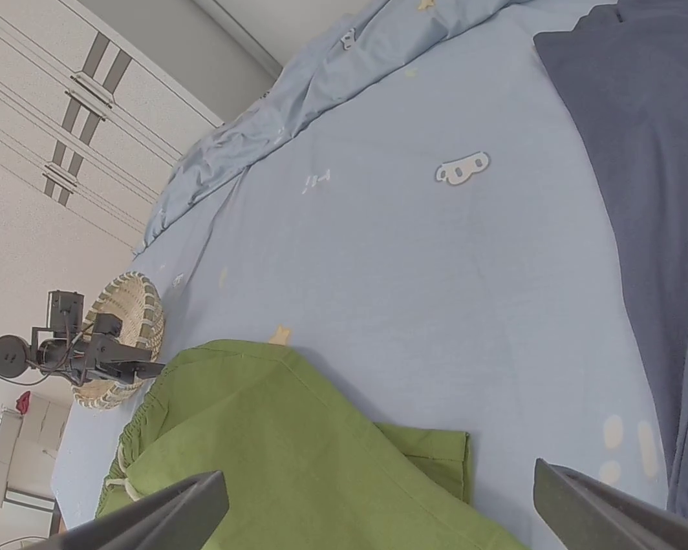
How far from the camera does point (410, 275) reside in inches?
10.24

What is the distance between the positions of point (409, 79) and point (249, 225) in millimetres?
335

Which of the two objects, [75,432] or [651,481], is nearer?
[651,481]

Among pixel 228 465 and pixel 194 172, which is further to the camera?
pixel 194 172

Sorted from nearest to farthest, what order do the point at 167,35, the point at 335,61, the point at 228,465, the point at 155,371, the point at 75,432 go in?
the point at 228,465 → the point at 155,371 → the point at 335,61 → the point at 75,432 → the point at 167,35

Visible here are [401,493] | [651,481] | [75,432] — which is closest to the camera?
[651,481]

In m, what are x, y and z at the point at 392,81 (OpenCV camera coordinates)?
(0.073, -0.314, 0.502)

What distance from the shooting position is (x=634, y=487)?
99mm

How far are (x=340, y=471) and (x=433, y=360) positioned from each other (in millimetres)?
95

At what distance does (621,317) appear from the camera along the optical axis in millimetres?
143

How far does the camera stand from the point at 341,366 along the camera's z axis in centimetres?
25.6

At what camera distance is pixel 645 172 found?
0.523 ft

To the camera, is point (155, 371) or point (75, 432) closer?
point (155, 371)

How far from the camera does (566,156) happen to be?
8.60 inches

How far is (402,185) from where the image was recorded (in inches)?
12.93

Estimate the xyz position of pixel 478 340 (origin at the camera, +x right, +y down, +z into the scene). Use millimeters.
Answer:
(83, 40, 194)

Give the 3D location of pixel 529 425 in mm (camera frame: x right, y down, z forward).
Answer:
(96, 77, 148)

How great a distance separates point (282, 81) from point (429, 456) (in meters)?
0.864

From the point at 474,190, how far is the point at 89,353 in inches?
20.06

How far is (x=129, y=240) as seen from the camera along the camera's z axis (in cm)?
220.8

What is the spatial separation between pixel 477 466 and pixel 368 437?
0.070 m

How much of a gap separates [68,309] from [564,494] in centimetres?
59.5

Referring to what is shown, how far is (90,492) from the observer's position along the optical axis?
0.503 m
